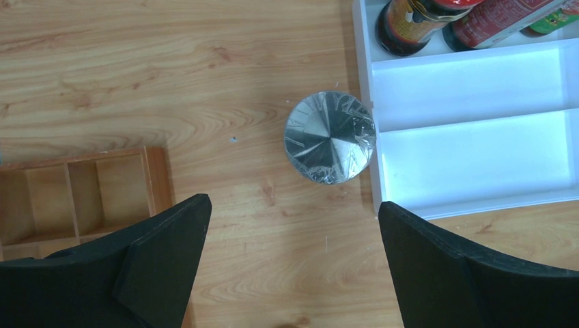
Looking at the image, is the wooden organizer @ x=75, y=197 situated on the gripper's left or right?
left

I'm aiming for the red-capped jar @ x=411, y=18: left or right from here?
right

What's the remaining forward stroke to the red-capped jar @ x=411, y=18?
20.6 centimeters

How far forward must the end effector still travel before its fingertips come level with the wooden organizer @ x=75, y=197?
9.3 centimeters

